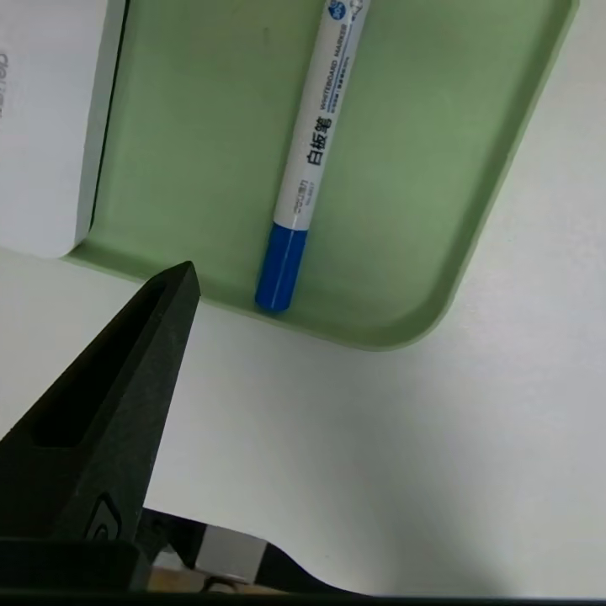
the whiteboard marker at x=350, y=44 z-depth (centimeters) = 20
